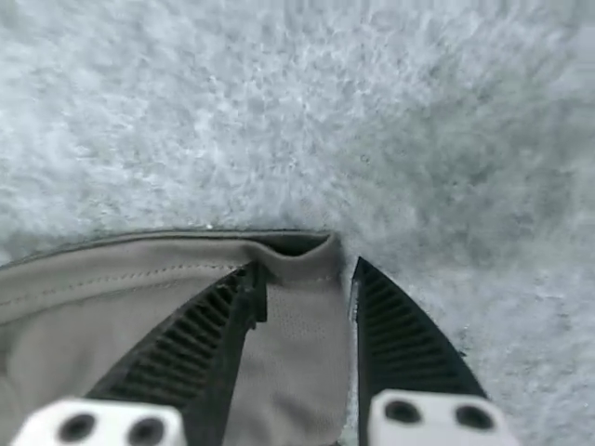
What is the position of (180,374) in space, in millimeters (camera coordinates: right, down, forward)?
(-23, 33, 89)

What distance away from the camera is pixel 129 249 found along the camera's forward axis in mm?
120

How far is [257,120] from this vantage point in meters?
0.101

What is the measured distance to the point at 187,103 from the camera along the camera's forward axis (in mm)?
99

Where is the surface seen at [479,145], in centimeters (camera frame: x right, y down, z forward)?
(4.5, -1.7, 10.2)

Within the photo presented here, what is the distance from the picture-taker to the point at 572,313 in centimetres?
13.0

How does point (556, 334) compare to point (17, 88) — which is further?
point (556, 334)

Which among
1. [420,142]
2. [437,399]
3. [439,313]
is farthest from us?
[439,313]

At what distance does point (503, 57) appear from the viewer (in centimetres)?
9.1

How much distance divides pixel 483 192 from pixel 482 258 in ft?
0.072

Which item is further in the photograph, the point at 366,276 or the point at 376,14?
the point at 366,276

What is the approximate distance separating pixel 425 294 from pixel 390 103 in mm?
61

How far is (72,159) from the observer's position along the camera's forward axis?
109 millimetres

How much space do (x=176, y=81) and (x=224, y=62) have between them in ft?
0.040

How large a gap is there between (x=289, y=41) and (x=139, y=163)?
0.159ft

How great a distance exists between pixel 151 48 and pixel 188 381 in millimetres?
72

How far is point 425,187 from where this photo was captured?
0.108m

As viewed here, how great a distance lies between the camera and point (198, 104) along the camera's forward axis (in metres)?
0.099

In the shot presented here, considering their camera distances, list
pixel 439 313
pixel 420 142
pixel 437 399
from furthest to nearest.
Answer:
pixel 439 313
pixel 420 142
pixel 437 399

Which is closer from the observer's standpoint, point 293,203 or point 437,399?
point 437,399

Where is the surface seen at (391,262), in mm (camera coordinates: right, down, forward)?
(29, 13, 122)

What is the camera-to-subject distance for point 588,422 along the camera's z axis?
161 millimetres

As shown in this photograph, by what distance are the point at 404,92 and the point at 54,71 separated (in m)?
0.080
